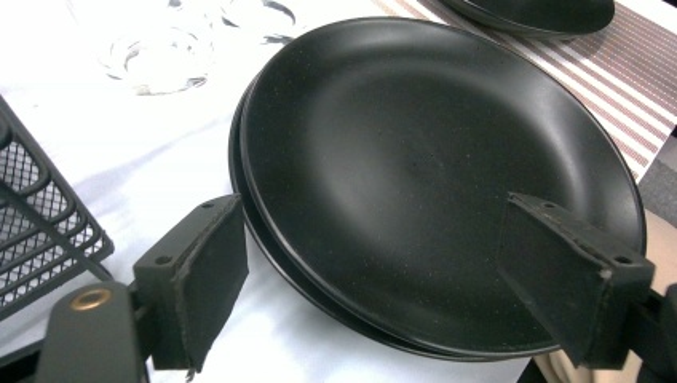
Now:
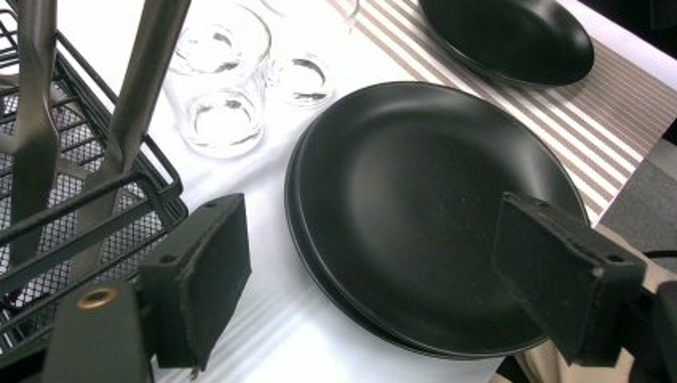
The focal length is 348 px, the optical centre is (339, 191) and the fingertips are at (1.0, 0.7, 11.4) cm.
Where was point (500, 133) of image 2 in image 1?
[512, 79]
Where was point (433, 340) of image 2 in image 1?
[433, 333]
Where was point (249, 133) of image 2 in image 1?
[193, 76]
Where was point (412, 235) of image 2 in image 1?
[402, 195]
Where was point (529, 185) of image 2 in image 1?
[550, 139]
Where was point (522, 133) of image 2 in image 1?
[539, 78]
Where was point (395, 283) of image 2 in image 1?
[377, 256]
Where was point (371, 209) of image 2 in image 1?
[347, 165]
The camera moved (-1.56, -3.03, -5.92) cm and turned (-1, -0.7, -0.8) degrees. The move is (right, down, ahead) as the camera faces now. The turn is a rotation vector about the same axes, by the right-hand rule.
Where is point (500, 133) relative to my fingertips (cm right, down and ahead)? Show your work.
Same point in image 1: (512, 79)
Lens distortion: small
Without the rotation = (512, 79) rotated by (1, 0.7, 0.8) degrees = (520, 74)
Shift in y = 74 − 133 = -59 px
Pixels from centre = 74 − 191 = -117 px
Depth = (focal length × move down − pixels from centre × move ahead) / shift = (348 × (-3.03) − (-117) × (-5.92)) / (-59) = (-1054.44 − 692.64) / (-59) = -1747.08 / (-59) = 29.6 cm
Right of the camera ≈ 13.8 cm
Down from the camera ≈ -5.0 cm
Offset = (right, down, depth) − fingertips = (13.8, -5.0, 29.6) − (1.0, 0.7, 11.4) = (12.8, -5.7, 18.2) cm
Would the fingertips close on that exact spot? no
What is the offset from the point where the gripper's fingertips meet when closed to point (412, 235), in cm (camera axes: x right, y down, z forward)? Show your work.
Same point in image 1: (402, 195)
Lens distortion: small
Without the rotation = (402, 195) rotated by (1, 0.7, 0.8) degrees = (406, 190)
Shift in y = 190 − 235 = -45 px
Pixels from centre = 190 − 191 = -1 px
Depth = (focal length × move down − pixels from centre × move ahead) / shift = (348 × (-3.03) − (-1) × (-5.92)) / (-45) = (-1054.44 − 5.92) / (-45) = -1060.36 / (-45) = 23.6 cm
Right of the camera = (x − centre x) × depth / focal length = (412 − 339) × 23.6 / 348 = 5.0 cm
Down from the camera = (y − centre y) × depth / focal length = (235 − 191) × 23.6 / 348 = 3.0 cm
Offset = (right, down, depth) − fingertips = (5.0, 3.0, 23.6) − (1.0, 0.7, 11.4) = (4.0, 2.3, 12.2) cm
Would the fingertips close on that exact spot? no
